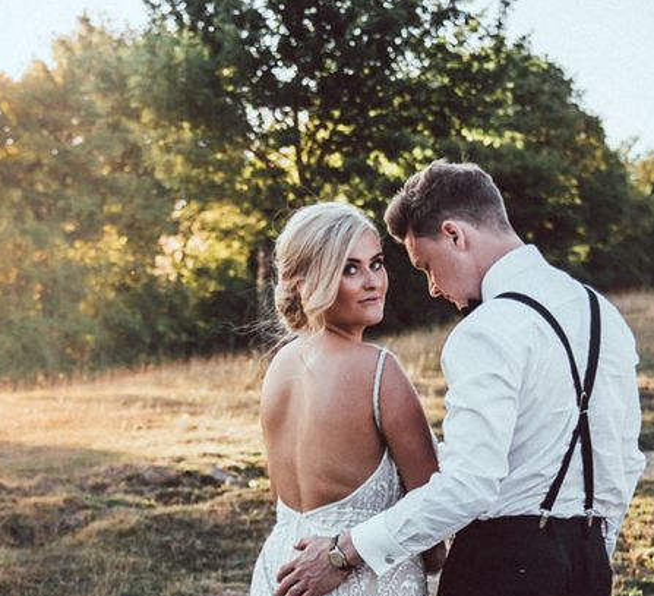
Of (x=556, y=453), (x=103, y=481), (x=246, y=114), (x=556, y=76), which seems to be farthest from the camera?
(x=556, y=76)

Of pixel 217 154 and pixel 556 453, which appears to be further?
pixel 217 154

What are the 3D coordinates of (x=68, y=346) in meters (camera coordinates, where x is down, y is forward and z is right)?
(1.42, 32.00, -7.62)

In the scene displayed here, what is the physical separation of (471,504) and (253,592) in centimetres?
104

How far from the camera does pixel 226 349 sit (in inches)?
1348

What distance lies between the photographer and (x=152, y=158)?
17747 mm

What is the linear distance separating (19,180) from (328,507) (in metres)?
34.2

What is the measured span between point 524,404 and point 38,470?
380 inches

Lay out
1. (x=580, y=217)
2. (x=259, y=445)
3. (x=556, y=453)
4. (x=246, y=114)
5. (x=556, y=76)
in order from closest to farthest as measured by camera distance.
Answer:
(x=556, y=453) → (x=259, y=445) → (x=246, y=114) → (x=580, y=217) → (x=556, y=76)

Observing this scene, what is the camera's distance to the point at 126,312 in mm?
32884

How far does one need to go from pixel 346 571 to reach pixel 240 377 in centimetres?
1836

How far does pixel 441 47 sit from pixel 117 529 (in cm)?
893

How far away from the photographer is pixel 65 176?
36343 mm

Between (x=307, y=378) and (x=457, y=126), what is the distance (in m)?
13.1

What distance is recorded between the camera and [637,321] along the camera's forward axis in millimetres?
28952

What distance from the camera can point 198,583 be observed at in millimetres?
8498

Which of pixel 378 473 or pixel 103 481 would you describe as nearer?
pixel 378 473

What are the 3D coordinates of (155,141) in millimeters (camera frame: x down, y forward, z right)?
(-2522, 17511, -2757)

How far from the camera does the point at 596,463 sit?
3.06 m

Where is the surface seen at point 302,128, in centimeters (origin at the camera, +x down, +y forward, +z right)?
(-257, 1647, -38)

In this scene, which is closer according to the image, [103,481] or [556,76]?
[103,481]

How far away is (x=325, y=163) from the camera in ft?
52.9

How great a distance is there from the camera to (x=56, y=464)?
12.1 meters
